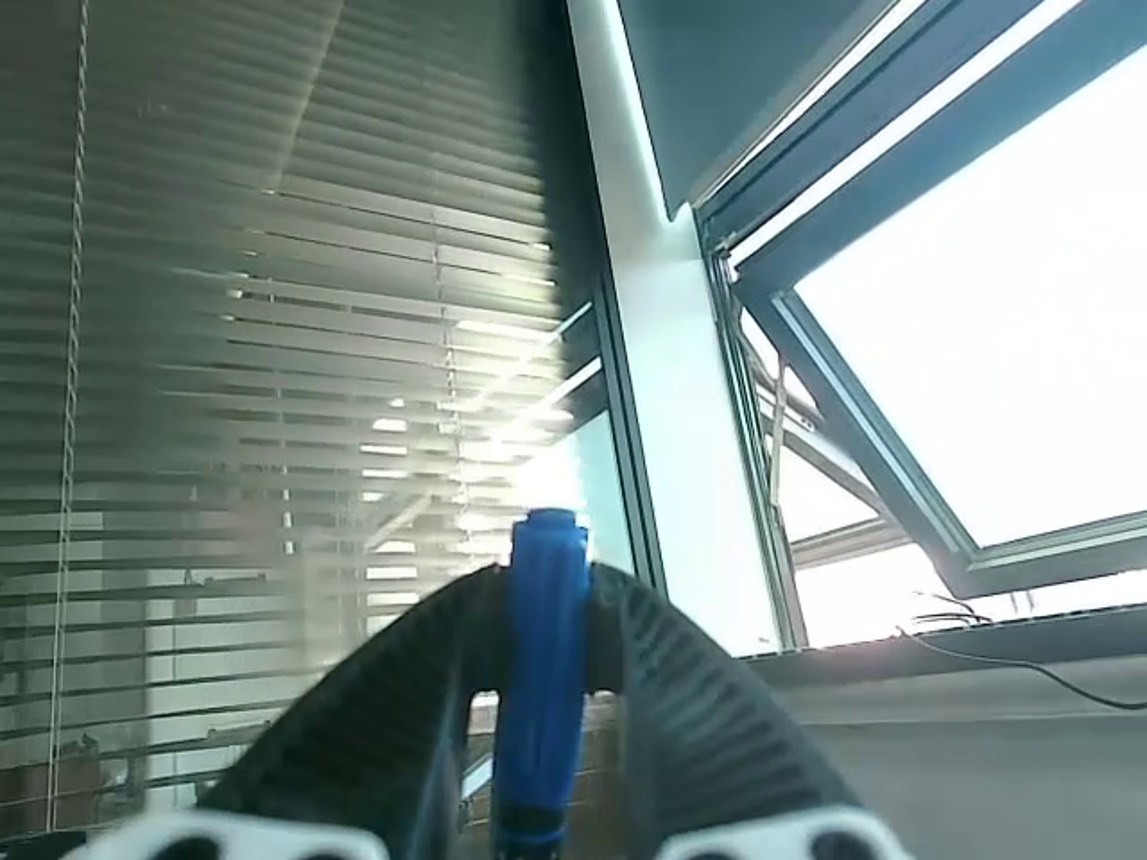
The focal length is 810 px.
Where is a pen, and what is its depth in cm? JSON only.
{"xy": [543, 667], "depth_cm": 12.0}
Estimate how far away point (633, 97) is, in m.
1.01
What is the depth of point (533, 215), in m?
0.93
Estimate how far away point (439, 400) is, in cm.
81.9
